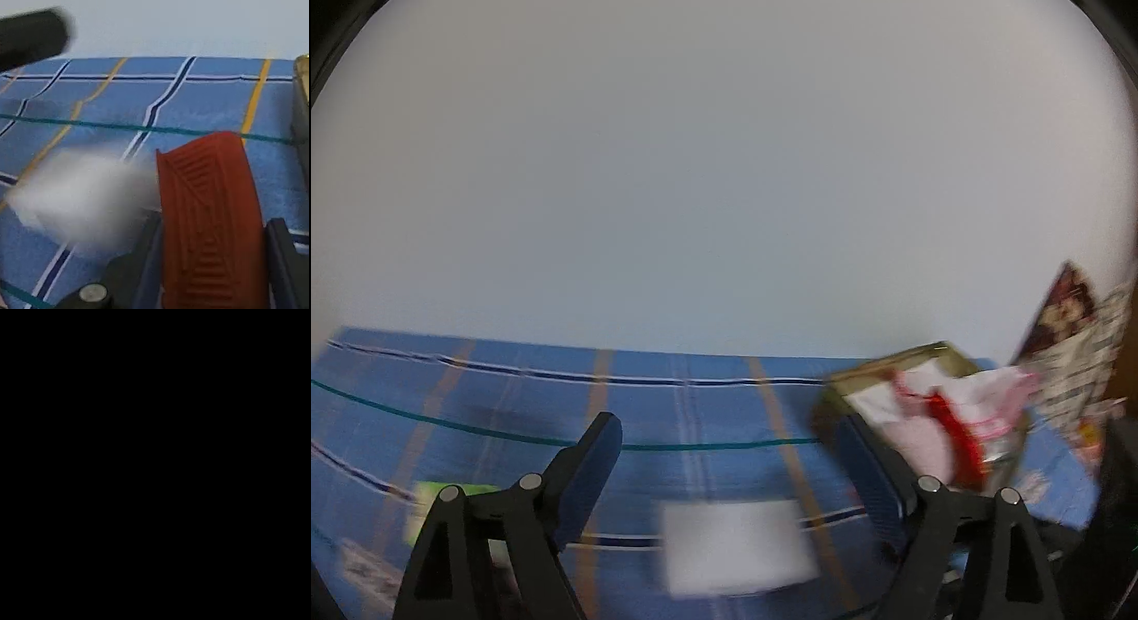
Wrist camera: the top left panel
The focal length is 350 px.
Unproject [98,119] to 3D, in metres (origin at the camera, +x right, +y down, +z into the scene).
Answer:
(-0.052, -0.032, 0.314)

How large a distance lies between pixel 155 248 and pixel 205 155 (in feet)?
0.151

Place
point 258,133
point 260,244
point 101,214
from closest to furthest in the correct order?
point 260,244
point 101,214
point 258,133

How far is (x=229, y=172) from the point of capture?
0.126 m

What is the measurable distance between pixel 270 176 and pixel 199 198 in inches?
4.51

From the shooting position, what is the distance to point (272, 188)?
0.213 metres

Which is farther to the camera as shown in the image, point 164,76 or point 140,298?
point 164,76

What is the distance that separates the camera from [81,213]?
0.199m

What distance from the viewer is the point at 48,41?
13.5 centimetres

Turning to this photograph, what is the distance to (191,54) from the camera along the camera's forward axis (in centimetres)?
37.5

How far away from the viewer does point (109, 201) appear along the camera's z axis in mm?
204

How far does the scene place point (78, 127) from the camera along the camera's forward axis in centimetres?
31.2

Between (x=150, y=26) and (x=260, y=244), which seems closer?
(x=260, y=244)

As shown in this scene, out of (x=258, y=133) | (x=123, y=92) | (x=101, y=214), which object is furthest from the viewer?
(x=123, y=92)

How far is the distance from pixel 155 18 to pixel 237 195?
1.000ft

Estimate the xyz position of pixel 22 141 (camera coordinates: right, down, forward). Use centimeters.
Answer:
(-13.0, -1.1, 31.8)

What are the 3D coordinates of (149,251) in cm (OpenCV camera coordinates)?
(-0.2, 2.9, 10.1)

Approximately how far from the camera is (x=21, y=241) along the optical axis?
22.7 centimetres

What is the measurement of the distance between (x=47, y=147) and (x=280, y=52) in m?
0.249

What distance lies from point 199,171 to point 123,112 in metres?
0.192

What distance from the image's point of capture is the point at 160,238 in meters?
0.115

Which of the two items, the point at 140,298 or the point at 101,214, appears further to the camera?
the point at 101,214

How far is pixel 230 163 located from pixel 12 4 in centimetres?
43.4
